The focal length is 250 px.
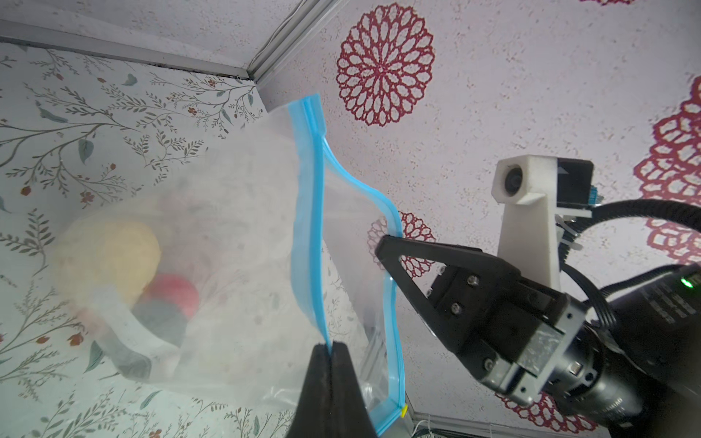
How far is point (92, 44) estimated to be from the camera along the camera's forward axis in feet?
1.20

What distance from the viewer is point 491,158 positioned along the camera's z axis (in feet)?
1.52

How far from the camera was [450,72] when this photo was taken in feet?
1.50

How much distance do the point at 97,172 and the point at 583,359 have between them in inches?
20.28

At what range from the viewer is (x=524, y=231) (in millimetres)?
177

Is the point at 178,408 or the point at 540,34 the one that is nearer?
the point at 178,408

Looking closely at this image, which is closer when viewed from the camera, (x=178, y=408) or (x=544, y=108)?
(x=178, y=408)

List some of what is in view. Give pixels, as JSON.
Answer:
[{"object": "pink-red ball", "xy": [178, 296]}, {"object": "light blue zipper strip", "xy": [317, 227]}, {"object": "cream ball", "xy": [110, 254]}]

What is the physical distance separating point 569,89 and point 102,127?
2.288 ft

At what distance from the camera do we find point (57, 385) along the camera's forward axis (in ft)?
0.80

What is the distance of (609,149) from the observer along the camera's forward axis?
0.38 m

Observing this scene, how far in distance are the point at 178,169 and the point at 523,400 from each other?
47.5 centimetres

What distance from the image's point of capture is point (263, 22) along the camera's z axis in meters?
0.52

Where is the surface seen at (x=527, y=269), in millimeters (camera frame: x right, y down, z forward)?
(140, 35, 172)

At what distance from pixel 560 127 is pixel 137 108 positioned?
2.234 ft

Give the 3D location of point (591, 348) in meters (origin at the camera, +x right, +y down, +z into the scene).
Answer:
(0.177, 0.082, 0.164)

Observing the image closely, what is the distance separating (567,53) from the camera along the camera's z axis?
0.38 meters

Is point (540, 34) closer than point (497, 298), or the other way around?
point (497, 298)
